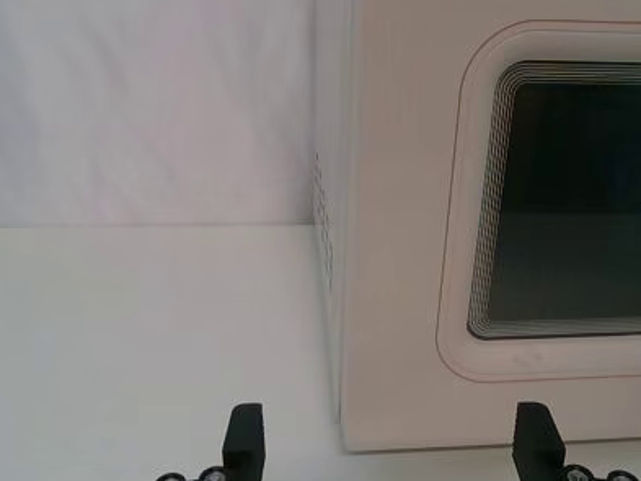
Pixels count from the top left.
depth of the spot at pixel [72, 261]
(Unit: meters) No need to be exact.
The camera is 0.51 m from the spot at pixel [72, 261].
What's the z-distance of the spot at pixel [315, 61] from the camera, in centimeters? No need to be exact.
About 52 cm from the camera.
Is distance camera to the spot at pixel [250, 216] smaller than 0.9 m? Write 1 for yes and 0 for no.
1
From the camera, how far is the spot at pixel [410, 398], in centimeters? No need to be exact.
About 30 cm from the camera.
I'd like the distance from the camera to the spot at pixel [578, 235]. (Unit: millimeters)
Around 270 mm.
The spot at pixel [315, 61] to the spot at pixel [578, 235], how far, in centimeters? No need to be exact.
About 31 cm, straight-line.
